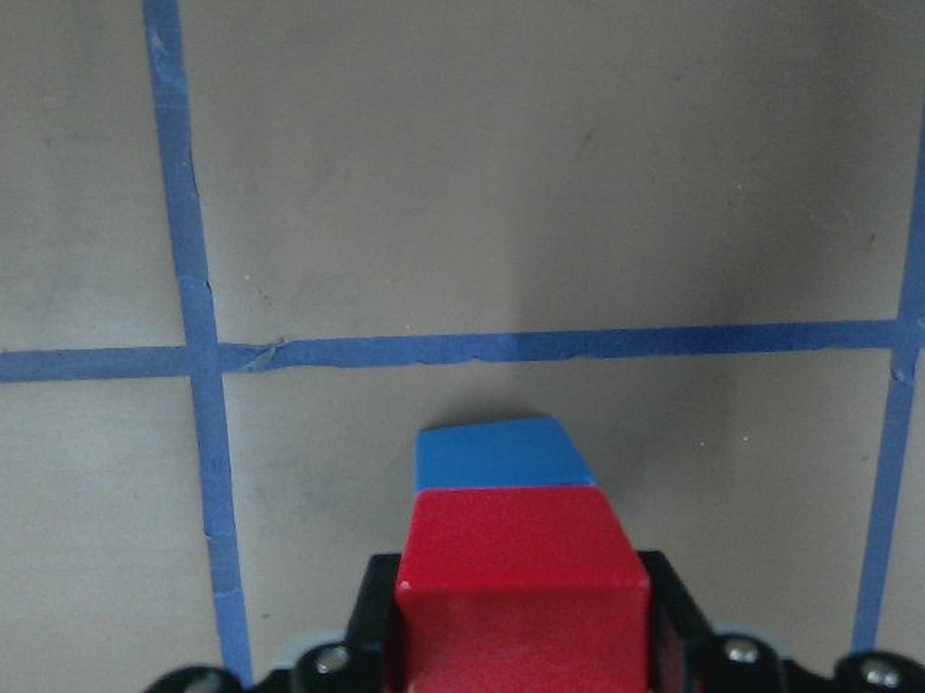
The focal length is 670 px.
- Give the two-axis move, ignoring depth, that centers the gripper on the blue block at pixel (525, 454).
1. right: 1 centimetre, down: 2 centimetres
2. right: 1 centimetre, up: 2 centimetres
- 2
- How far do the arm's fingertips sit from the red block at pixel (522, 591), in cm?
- 3 centimetres
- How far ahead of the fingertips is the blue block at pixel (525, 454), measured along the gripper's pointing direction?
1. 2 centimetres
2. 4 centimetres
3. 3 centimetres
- 2
